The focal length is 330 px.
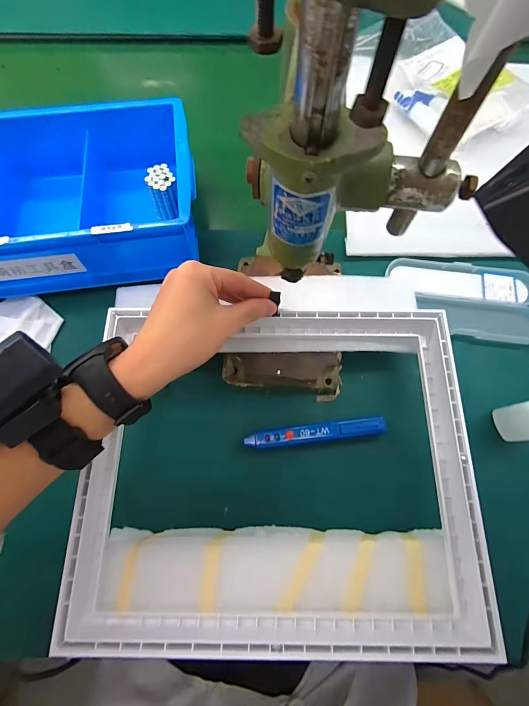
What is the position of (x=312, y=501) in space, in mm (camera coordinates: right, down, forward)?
(47, 146, 326)

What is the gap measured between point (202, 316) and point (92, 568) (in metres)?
0.225

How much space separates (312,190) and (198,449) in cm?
27.3

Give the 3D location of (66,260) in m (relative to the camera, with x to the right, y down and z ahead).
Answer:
(-0.208, -0.097, 0.350)

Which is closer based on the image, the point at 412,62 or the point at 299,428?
the point at 299,428

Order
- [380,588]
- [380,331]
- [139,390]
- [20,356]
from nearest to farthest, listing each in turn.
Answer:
[20,356], [139,390], [380,588], [380,331]

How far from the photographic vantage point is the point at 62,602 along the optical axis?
0.247m

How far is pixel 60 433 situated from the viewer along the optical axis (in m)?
0.215

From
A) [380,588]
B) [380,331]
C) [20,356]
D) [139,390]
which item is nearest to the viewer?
[20,356]

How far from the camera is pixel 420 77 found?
1.607 ft

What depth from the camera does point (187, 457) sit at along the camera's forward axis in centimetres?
34.5

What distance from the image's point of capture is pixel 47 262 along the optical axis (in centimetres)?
34.8

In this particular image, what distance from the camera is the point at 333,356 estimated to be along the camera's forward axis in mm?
343

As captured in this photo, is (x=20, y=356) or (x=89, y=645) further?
(x=89, y=645)

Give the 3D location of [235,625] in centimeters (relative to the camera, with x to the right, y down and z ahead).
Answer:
(-2.3, 21.1, 25.9)

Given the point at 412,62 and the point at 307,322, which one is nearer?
the point at 307,322

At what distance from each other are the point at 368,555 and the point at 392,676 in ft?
0.906

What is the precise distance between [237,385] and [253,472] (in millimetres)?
92

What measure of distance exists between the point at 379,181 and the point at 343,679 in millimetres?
527

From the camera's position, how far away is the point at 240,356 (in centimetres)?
34.6

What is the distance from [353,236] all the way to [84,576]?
0.436 metres

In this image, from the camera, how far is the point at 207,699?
35.4cm

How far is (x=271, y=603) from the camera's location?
0.875 feet
